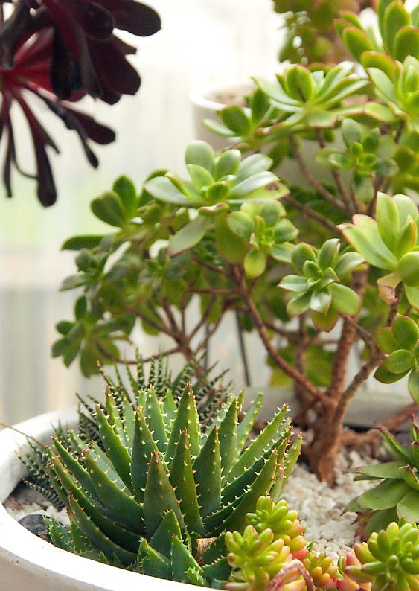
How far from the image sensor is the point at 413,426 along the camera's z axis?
2.44 ft

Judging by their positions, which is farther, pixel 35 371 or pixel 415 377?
pixel 35 371

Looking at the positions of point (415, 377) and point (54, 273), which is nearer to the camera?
point (415, 377)

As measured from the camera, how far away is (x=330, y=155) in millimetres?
833

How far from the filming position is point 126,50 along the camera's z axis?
0.91 m

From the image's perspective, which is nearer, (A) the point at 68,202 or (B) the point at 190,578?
(B) the point at 190,578

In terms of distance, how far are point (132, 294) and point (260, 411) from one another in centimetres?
20

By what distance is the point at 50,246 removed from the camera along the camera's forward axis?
1.48 meters

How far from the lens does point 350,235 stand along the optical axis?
672 millimetres

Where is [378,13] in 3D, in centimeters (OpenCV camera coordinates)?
(17, -28, 84)

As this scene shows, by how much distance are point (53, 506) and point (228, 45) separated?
1.00m

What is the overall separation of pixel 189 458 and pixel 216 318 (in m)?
0.45

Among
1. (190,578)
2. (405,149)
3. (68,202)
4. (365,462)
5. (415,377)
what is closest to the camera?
(190,578)

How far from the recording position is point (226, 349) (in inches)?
64.5

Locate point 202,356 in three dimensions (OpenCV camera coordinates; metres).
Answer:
(-0.01, 0.07, 1.03)

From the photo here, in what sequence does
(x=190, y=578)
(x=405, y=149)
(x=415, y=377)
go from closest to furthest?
(x=190, y=578), (x=415, y=377), (x=405, y=149)

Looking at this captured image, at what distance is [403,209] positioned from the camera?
714mm

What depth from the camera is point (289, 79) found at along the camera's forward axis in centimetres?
80

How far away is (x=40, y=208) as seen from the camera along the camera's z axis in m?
1.46

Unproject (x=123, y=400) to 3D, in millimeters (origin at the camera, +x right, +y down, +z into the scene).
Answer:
(-75, 91, 745)

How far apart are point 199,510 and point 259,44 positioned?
3.66ft

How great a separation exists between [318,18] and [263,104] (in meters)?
0.23

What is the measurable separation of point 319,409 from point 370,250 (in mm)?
349
